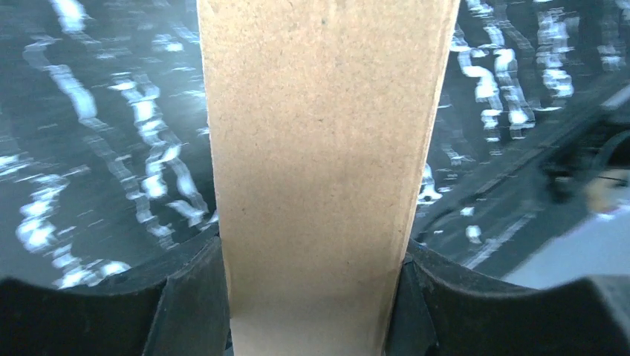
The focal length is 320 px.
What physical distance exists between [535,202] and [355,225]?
44.6 cm

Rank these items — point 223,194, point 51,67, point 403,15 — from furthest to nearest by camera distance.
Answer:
point 51,67, point 223,194, point 403,15

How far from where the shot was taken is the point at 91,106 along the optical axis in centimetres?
28.2

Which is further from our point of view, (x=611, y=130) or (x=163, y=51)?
(x=611, y=130)

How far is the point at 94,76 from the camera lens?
0.916ft

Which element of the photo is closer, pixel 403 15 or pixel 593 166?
pixel 403 15

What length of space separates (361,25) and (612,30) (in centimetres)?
55.1

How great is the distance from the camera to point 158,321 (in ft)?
0.22

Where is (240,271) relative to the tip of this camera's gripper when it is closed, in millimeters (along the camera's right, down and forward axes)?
(-19, 11, -48)

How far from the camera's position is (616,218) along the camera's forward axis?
46.6 centimetres

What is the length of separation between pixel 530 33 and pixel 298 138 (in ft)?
1.47

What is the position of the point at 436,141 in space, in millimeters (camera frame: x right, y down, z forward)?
(149, -47, 374)

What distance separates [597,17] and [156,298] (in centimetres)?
58.1

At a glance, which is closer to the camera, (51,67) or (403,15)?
(403,15)

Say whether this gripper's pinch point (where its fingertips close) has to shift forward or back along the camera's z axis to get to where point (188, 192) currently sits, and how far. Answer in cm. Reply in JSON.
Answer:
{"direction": "forward", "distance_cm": 16.3}

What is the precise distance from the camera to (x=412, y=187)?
0.08 metres

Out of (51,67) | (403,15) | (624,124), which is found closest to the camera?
(403,15)

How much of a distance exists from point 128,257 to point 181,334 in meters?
0.27

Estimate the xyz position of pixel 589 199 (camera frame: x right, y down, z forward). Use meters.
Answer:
(0.395, 0.026, 0.447)

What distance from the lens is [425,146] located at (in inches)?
2.98

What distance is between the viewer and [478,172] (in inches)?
15.58

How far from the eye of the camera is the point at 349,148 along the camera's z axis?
0.08 m

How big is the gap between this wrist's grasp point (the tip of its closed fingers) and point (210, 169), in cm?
19.2

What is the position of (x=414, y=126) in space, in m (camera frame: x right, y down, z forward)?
(0.024, -0.013, 0.073)

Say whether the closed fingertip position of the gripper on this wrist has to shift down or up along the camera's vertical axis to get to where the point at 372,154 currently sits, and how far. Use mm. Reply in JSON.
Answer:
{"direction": "up", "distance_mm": 24}

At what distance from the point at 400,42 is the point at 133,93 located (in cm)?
28.9

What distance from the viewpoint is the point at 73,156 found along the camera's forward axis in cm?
28.3
